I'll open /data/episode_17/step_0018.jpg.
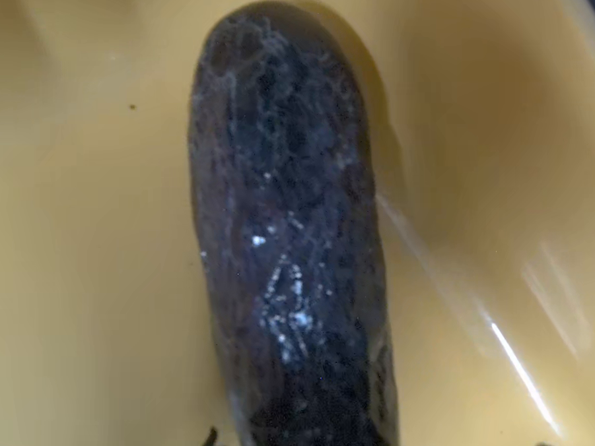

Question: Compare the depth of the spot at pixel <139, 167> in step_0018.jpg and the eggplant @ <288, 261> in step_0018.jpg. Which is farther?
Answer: The spot at pixel <139, 167> in step_0018.jpg.

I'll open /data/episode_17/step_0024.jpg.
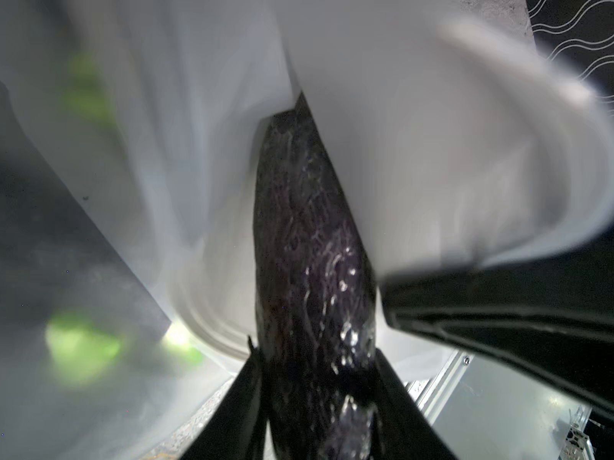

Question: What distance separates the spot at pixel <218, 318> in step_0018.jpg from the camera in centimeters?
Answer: 9.5 cm.

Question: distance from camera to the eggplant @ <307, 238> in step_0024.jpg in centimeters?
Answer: 7.7 cm.

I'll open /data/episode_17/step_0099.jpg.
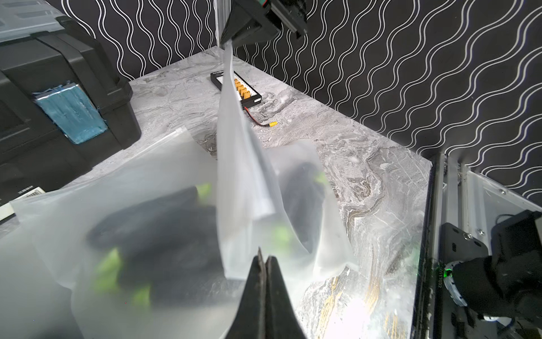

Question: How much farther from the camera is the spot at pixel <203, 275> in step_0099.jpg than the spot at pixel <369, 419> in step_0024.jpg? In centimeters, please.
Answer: 17.6 cm.

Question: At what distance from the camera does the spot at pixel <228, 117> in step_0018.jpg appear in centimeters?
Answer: 9.0 cm.

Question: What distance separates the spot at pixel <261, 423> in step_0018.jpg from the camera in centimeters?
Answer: 8.9 cm.

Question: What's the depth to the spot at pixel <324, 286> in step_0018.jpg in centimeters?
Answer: 8.7 cm.

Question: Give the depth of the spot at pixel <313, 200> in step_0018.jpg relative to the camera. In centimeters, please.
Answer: 8.8 cm.

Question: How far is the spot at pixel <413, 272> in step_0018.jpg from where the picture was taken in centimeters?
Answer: 13.0 cm.

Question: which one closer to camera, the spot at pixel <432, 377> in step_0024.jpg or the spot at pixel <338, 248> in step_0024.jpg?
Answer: The spot at pixel <338, 248> in step_0024.jpg.

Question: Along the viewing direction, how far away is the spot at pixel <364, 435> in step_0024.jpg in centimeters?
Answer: 7.5 cm.

